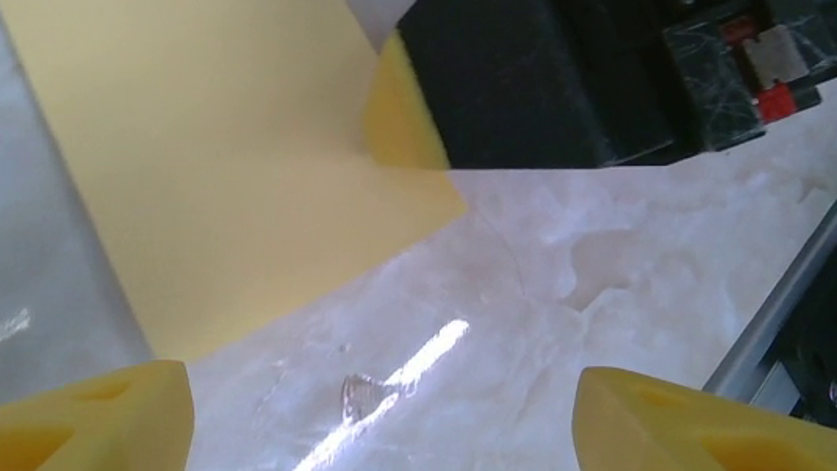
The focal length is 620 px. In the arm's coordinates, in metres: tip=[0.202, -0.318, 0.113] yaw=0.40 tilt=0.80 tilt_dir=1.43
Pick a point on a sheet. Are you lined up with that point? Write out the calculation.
Sheet: pixel (172, 71)
Spot straight below the gripper: (223, 347)
Offset right in the picture ≈ -0.021 m
Offset up in the picture ≈ 0.082 m
Picture right, in the arm's axes = (cos(yaw), sin(yaw)) = (cos(0.40), sin(0.40)) = (0.921, 0.389)
Picture up, in the arm's axes = (-sin(yaw), cos(yaw)) = (-0.389, 0.921)
Move = offset right × picture right + offset up × picture up = -0.021 × (0.921, 0.389) + 0.082 × (-0.389, 0.921) = (-0.051, 0.067) m
New position = tip + move = (0.202, -0.318) + (-0.051, 0.067) = (0.151, -0.251) m
Distance to move = √((-0.051)² + 0.067²) = 0.084 m
Lined up (within 0.02 m)? 0.084 ≥ 0.02, so no
